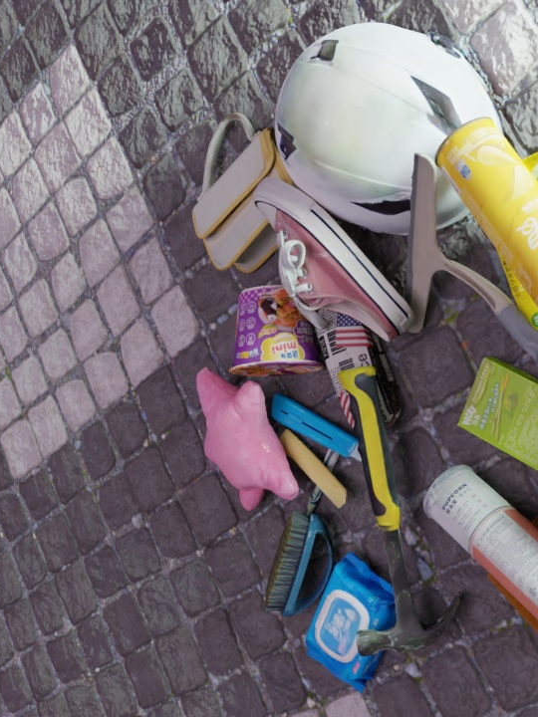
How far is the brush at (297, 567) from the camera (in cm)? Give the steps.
Edge pixels: (317, 514), (284, 616)
Actual span across the line of sight ≈ 13.3 cm
Span in pixels = sqrt((317 - 284)^2 + (616 - 514)^2) = 107 px
Focal length ≈ 910 px
Distance = focal length * actual span / span in pixels = 910 * 13.3 / 107 = 113.1 cm
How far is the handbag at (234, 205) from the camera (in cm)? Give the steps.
Edge pixels: (246, 118), (215, 268)
Actual span across the line of sight ≈ 19.3 cm
Span in pixels = sqrt((246 - 215)^2 + (268 - 118)^2) = 153 px
Distance = focal length * actual span / span in pixels = 910 * 19.3 / 153 = 114.8 cm
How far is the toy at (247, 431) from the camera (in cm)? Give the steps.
Edge pixels: (204, 368), (255, 506)
Actual span across the line of sight ≈ 18.8 cm
Span in pixels = sqrt((255 - 204)^2 + (506 - 368)^2) = 147 px
Distance = focal length * actual span / span in pixels = 910 * 18.8 / 147 = 116.4 cm
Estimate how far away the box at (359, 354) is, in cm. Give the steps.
Edge pixels: (351, 317), (386, 425)
Actual span across the line of sight ≈ 13.4 cm
Span in pixels = sqrt((386 - 351)^2 + (425 - 317)^2) = 114 px
Distance = focal length * actual span / span in pixels = 910 * 13.4 / 114 = 107.0 cm
